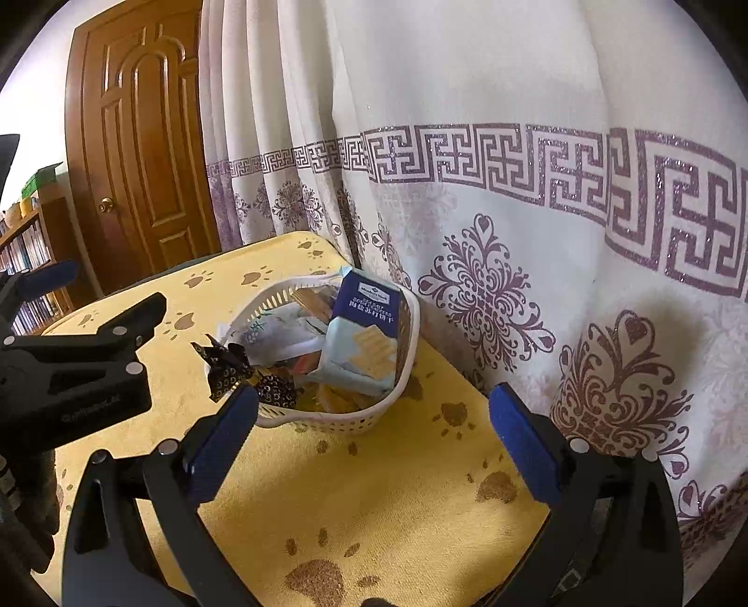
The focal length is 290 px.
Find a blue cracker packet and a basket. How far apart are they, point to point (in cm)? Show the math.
Blue cracker packet: at (359, 350), depth ≈ 19.9 cm
Basket: at (271, 416), depth ≈ 17.0 cm
Offset in the image plane ≈ 7.0 cm
Depth offset = 19.9 - 17.0 = 2.9 cm
Distance = sqrt(offset in the image plane^2 + depth offset^2) = sqrt(7.0^2 + 2.9^2) = 7.6 cm
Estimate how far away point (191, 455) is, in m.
0.06
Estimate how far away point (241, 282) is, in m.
0.46
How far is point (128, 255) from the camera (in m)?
1.01
